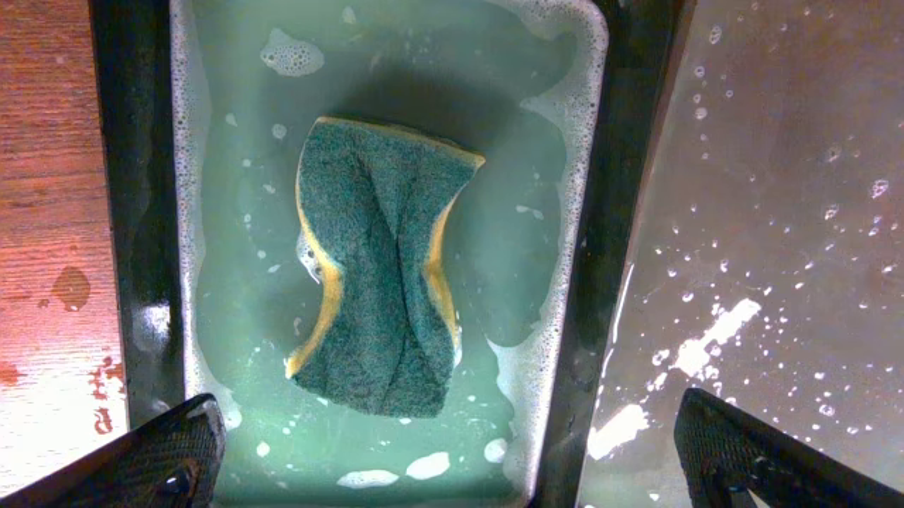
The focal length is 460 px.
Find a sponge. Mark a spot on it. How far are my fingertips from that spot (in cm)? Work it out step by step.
Where the fingertips would meet: pixel (448, 417), depth ≈ 9.5 cm
Sponge: pixel (379, 268), depth ≈ 18.4 cm
Forward = object depth − fingertip depth = 18.4 − 9.5 = 8.9 cm
Right of the fingertips ≈ -2.9 cm
Down from the fingertips ≈ -2.8 cm
Distance = √(forward² + right² + down²) = √(8.9² + (-2.9)² + (-2.8)²) = 9.8 cm
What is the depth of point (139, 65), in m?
0.174
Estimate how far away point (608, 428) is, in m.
0.246
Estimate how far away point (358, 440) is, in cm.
22.7
